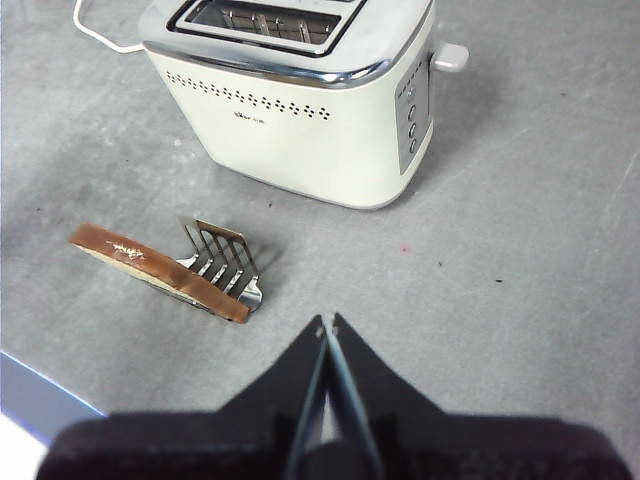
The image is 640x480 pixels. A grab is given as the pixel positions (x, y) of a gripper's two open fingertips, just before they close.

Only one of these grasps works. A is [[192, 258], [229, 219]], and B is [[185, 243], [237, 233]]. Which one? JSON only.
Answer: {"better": "A", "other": "slips"}

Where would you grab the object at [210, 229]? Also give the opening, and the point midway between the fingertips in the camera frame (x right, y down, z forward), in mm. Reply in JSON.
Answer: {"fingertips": [[204, 252], [222, 222]], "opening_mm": 36, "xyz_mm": [-114, -1, 452]}

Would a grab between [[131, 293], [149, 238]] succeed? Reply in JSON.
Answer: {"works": true}

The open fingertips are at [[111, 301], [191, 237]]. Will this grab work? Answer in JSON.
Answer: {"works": true}

